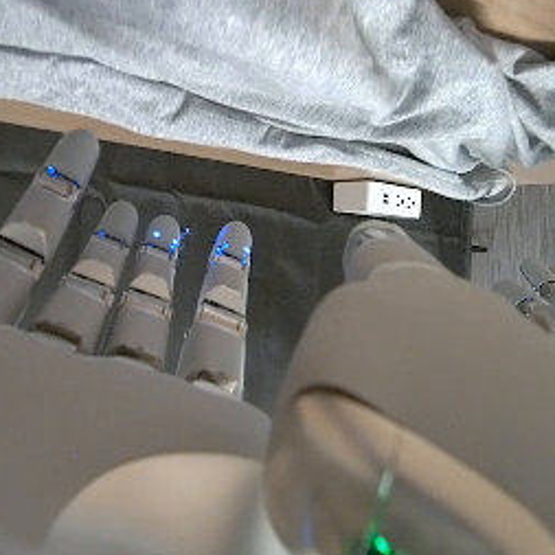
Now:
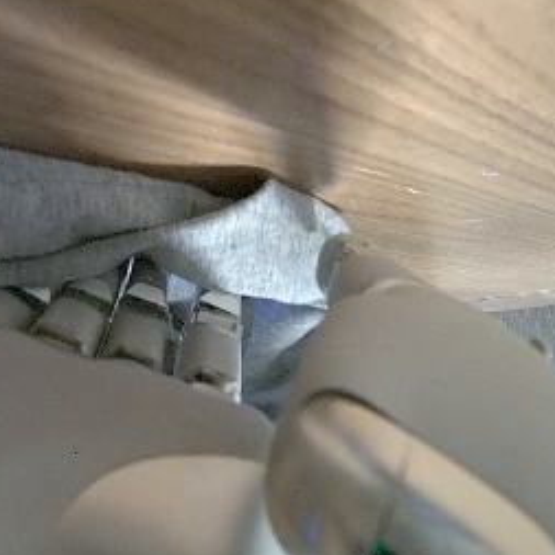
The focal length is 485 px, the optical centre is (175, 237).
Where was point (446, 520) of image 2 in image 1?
moved
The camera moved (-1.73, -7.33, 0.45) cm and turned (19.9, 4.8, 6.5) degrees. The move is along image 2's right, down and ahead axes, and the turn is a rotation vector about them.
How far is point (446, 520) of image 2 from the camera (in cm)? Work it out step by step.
Same point in image 1: it moved, so can't triangulate
Estimated depth ≈ 5.0 cm
